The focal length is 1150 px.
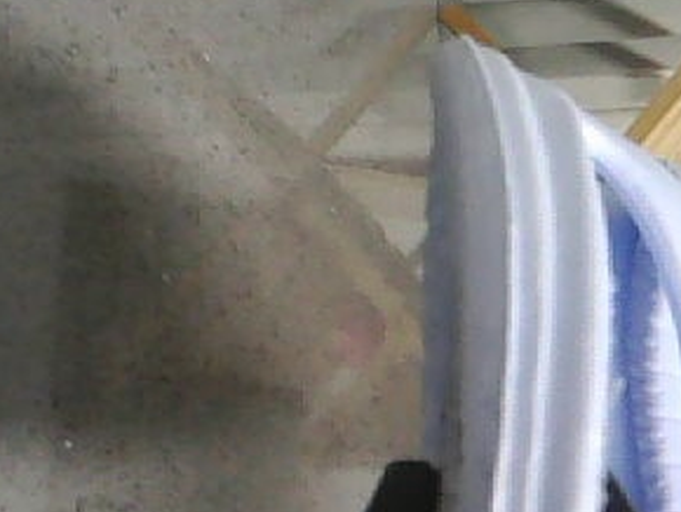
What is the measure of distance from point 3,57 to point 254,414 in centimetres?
22.6

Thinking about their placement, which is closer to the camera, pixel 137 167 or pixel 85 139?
pixel 85 139

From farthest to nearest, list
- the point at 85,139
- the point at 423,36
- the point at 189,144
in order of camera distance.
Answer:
the point at 423,36 > the point at 189,144 > the point at 85,139

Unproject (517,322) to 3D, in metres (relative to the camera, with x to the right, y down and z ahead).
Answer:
(0.015, 0.006, 0.099)

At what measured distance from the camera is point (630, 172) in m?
0.15

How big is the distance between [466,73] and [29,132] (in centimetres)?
24.6

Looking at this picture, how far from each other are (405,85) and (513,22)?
0.37 m

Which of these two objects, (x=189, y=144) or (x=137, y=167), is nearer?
(x=137, y=167)

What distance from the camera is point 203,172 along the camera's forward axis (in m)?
0.47

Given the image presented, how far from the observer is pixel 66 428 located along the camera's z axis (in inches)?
14.41

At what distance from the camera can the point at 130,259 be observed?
407mm

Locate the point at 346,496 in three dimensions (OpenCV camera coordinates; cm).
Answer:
(0.4, 13.3, 65.1)

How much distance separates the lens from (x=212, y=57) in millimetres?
481

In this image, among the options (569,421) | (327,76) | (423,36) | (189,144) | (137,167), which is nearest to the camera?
(569,421)

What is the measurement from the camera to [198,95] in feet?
1.53

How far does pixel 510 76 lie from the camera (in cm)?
12.3

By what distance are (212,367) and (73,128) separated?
0.13 meters

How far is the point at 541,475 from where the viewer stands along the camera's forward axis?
0.310ft

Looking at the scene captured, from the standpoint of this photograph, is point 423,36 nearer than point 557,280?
No

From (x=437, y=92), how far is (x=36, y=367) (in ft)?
0.80

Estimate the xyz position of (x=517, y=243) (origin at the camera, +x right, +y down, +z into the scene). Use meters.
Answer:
(0.016, -0.001, 0.102)

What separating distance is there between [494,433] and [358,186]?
0.59 meters

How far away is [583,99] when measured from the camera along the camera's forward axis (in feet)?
4.33
